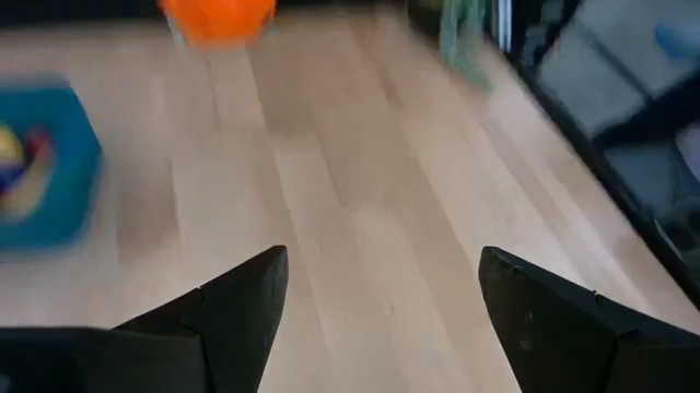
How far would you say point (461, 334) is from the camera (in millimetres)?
278

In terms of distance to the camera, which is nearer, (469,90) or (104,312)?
(104,312)

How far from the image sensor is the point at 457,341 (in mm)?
275

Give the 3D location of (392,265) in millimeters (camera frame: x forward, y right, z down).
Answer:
(301, 33, 56)

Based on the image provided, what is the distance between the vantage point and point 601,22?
7.217ft

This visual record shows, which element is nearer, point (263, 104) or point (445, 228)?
point (445, 228)

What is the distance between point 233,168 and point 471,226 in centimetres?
23.0

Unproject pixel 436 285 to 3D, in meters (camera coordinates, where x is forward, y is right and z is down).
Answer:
(0.297, 0.070, 0.072)

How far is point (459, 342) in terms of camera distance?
0.901 feet

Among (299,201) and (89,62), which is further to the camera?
(89,62)

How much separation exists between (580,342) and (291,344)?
0.227m

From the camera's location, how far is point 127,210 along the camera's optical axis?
0.299 m

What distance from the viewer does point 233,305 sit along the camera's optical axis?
0.069 m

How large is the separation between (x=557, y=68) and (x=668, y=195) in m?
1.431

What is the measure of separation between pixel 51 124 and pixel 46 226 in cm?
10.7

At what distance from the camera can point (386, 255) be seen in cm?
30.6

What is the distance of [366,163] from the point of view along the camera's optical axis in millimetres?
355

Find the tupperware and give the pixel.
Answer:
(39, 164)
